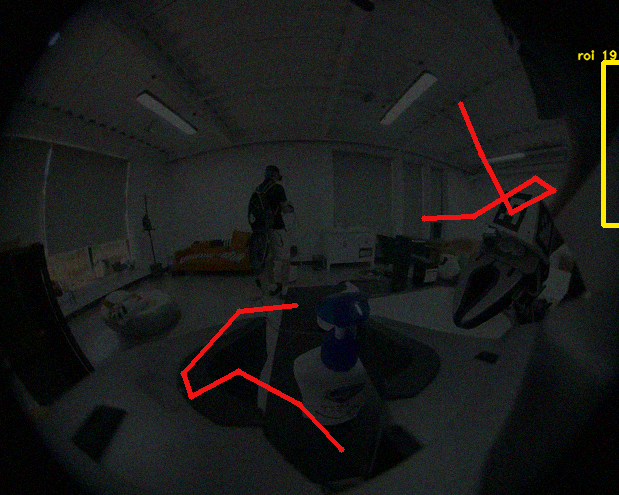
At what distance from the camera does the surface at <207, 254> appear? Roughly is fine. about 2.6 m
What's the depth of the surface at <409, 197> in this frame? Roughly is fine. about 3.3 m
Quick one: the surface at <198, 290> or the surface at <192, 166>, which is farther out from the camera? the surface at <192, 166>
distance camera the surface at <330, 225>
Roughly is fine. about 3.2 m
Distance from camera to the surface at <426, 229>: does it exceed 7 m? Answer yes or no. no
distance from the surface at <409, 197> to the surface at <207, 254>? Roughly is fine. about 5.0 m
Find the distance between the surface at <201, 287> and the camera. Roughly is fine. about 2.1 m
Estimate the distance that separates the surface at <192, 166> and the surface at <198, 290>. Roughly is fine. about 2.9 m
